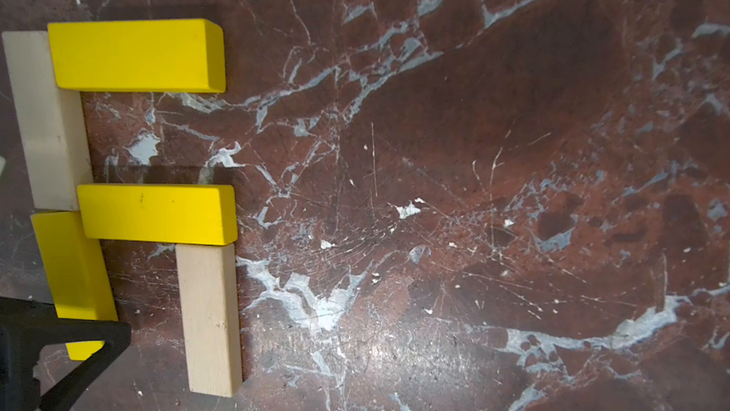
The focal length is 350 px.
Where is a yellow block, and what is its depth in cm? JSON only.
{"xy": [162, 55], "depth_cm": 17.7}
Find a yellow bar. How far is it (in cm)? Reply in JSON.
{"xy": [165, 214], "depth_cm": 19.6}
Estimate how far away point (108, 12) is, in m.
0.192
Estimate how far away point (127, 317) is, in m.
0.236
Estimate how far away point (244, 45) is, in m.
0.184
